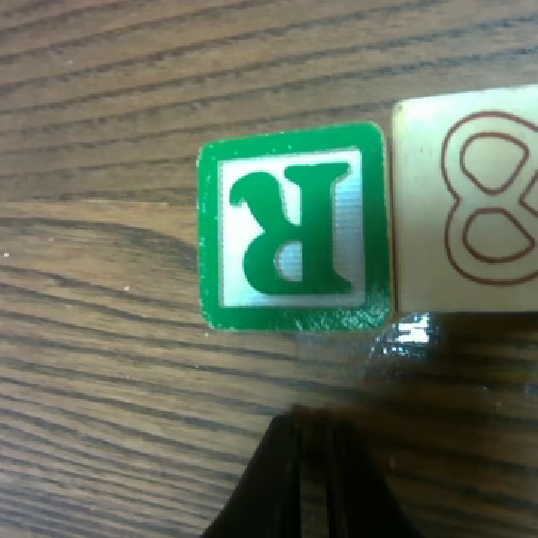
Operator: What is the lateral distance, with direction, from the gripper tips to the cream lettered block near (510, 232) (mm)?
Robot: 24 millimeters right
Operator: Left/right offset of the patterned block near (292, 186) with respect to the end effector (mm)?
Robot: 5 millimeters left
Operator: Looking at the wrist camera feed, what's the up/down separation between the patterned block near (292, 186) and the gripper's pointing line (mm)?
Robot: 52 millimeters up
